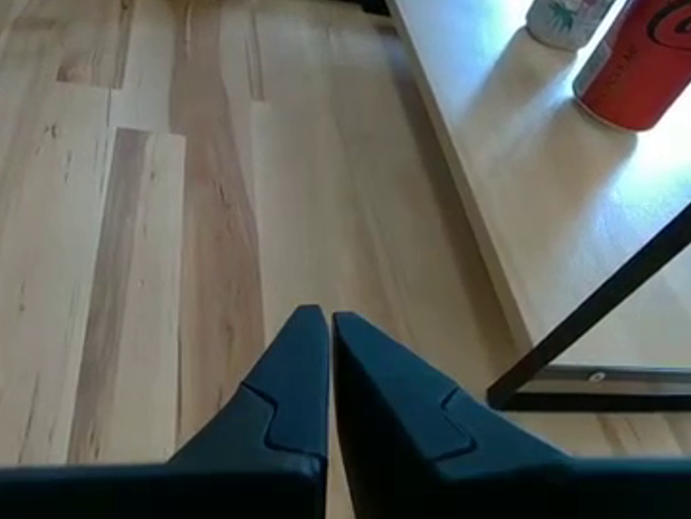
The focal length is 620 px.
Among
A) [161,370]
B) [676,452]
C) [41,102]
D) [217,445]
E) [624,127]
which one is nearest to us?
[217,445]

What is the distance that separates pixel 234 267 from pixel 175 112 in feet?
0.44

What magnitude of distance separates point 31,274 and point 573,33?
44.1 cm

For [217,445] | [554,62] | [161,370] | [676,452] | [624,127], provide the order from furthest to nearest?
[554,62]
[624,127]
[676,452]
[161,370]
[217,445]

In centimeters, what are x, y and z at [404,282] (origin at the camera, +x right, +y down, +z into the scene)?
(3.4, 1.3, 37.0)

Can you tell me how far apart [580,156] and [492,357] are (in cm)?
16.2

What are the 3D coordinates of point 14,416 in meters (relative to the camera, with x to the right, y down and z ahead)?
(-0.140, 0.067, 0.253)

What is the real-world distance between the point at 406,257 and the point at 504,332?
0.07m

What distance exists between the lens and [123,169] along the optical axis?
0.36 m

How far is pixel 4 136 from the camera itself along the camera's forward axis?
0.35 meters

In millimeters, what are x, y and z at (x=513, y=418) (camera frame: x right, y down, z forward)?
(85, 81, 331)

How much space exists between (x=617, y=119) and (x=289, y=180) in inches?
9.66

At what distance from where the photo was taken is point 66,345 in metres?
0.28

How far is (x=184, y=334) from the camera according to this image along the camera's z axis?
304 mm

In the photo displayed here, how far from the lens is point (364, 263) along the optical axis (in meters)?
0.37

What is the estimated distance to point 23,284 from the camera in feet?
0.96

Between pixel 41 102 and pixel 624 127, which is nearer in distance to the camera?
pixel 41 102

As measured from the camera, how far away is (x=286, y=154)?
412 mm

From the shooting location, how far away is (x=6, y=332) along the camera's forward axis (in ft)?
0.90

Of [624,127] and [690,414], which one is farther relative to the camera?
[624,127]

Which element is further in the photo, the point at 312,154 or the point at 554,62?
the point at 554,62

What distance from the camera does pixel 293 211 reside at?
1.247 feet

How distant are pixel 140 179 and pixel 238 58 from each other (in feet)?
0.52
